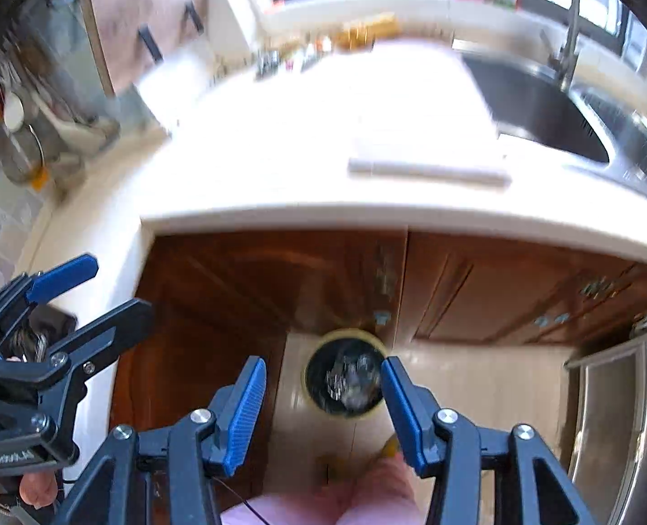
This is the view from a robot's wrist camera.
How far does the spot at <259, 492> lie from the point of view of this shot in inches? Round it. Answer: 27 in
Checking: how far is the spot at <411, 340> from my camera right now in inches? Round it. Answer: 32 in
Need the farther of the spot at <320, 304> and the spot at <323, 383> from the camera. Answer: the spot at <323, 383>
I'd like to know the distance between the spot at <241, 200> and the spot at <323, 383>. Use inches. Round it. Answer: 27 in
